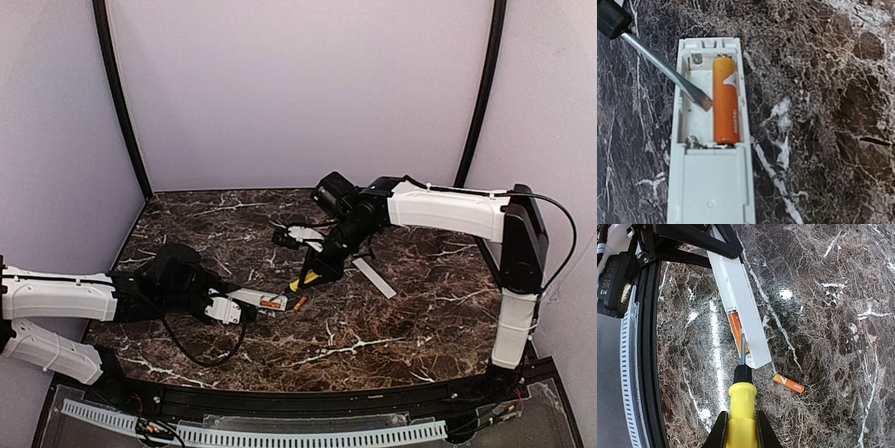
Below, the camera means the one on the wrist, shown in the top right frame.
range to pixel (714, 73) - 11.9 cm
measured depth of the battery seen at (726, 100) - 11.0 cm
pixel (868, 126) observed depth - 14.0 cm
